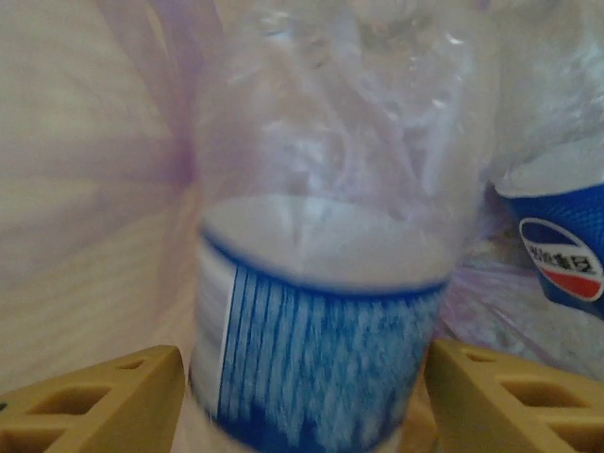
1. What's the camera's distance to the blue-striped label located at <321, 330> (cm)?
It's 7.0 cm away.
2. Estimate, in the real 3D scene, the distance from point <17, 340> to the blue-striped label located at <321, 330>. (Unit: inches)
~8.3 in
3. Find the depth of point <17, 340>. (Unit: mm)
Approximately 200 mm.
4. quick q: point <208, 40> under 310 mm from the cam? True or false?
true
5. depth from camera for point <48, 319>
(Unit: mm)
It's roughly 202 mm from the lens.
